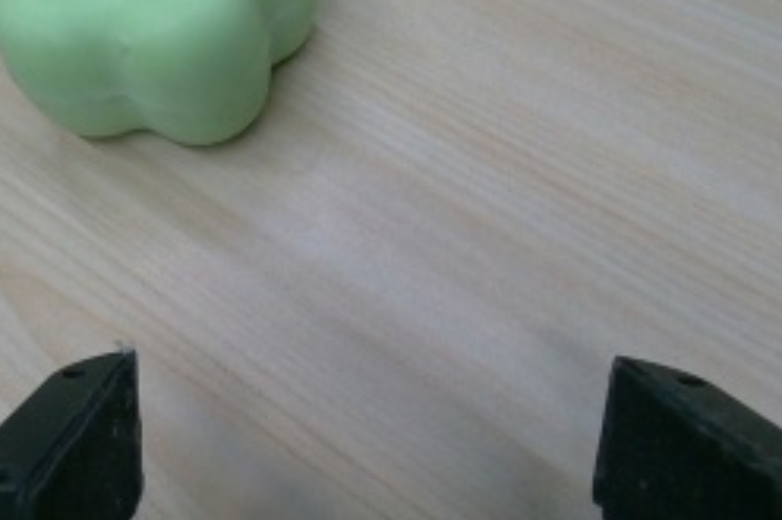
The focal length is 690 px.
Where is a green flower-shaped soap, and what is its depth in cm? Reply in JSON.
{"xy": [156, 39], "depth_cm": 11.8}
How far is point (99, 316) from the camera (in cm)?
13.8
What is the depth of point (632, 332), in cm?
12.7
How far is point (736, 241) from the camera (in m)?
0.131
